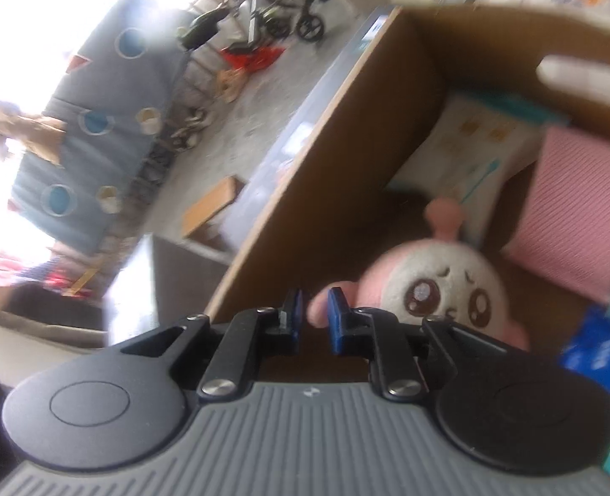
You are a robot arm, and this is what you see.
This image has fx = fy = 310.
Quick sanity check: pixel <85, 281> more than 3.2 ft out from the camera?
Yes
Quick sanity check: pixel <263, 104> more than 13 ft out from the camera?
No
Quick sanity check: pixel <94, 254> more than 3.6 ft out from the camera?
Yes
